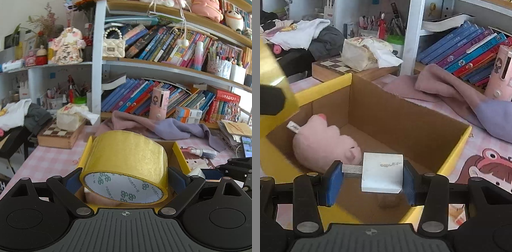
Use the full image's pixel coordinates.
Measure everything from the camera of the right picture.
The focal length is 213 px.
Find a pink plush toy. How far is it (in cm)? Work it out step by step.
Pixel: (323, 144)
Edges: (309, 169), (340, 133)
Apparent size = √((340 - 309)² + (169 - 133)²) = 48 px
Real size ≈ 7.5 cm
Distance = focal length · real size / apparent size = 213 · 7.5 / 48 = 33.3 cm
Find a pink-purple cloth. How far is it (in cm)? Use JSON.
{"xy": [485, 110], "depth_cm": 45.5}
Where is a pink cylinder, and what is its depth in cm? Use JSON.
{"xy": [505, 70], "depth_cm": 46.5}
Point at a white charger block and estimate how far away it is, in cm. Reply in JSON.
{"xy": [382, 171], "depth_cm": 13.0}
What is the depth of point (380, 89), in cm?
36.7
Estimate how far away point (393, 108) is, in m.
0.361
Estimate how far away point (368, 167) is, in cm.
13.2
